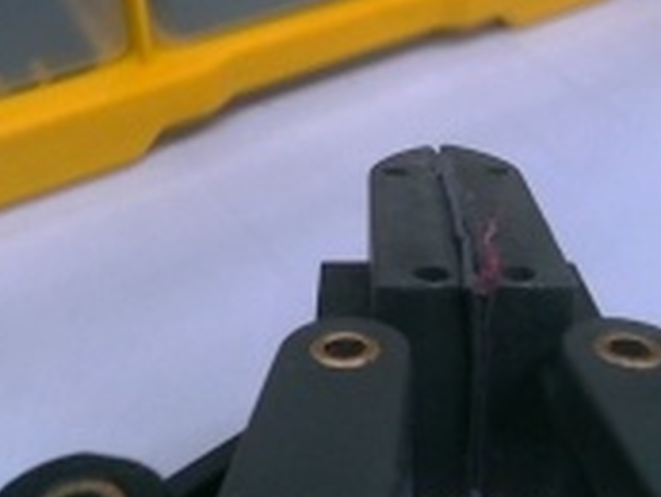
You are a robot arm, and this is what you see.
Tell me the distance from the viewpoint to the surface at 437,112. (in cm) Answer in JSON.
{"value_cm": 25.6}
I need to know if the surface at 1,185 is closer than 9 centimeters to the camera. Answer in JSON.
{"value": false}
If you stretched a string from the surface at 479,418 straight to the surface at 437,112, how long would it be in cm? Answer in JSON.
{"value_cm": 18.0}
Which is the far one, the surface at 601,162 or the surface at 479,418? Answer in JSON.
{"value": "surface at 601,162"}
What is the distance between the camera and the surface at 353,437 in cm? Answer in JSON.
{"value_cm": 6.5}
